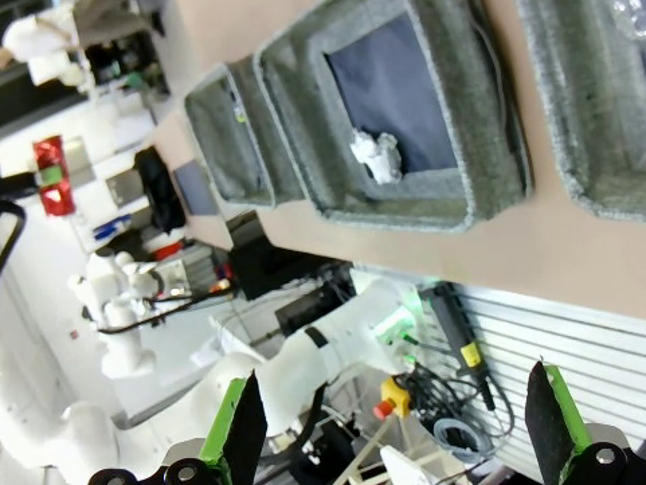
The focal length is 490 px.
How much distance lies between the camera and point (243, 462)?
11.3 cm

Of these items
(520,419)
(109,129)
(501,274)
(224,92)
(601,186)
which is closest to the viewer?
(601,186)

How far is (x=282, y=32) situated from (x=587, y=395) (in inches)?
24.26

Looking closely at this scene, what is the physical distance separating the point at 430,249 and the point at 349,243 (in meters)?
0.187

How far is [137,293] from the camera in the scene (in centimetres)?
182.4

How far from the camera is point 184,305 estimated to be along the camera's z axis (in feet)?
5.947

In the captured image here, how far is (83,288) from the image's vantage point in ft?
5.269

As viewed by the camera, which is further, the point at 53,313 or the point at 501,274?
the point at 53,313

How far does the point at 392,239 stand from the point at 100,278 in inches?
52.51

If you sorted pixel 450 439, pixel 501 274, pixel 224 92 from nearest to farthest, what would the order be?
1. pixel 501 274
2. pixel 224 92
3. pixel 450 439

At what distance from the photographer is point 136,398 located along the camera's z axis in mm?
5144

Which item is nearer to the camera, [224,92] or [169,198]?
[224,92]

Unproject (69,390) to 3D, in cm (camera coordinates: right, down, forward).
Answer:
(-289.7, 164.1, 487.7)

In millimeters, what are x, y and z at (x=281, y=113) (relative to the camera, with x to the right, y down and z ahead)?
(-51, -153, 568)

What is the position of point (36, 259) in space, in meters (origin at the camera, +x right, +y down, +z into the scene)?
(-3.276, 0.183, 4.956)

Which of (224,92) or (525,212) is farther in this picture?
(224,92)

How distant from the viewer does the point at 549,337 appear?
0.628 meters

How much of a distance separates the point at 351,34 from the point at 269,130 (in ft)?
0.667

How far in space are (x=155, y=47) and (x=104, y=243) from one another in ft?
7.674

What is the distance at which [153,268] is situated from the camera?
2.190 meters

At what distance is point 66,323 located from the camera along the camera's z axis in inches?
206.75

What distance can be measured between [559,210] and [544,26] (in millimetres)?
174

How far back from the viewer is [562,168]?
0.862 feet
